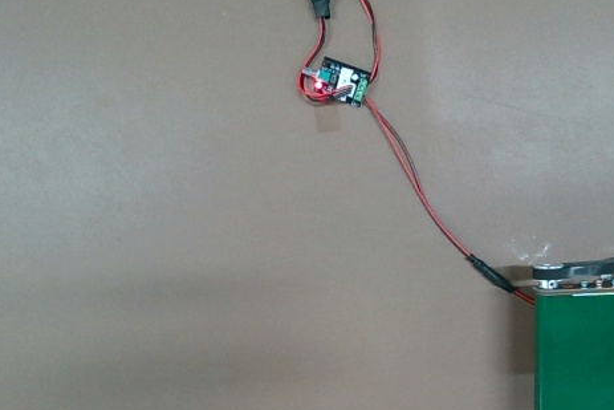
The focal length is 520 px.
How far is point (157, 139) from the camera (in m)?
0.522
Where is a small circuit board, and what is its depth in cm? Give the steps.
Position in the image: (334, 76)
Edge pixels: (317, 71), (365, 91)
Size in pixels = √((365 - 317)² + (91 - 71)²) = 52 px
Actual size ≈ 5.0 cm
Depth = focal length × actual size / size in pixels = 520 × 5.0 / 52 = 50.0 cm
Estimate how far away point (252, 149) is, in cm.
52.2
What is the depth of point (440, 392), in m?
0.557
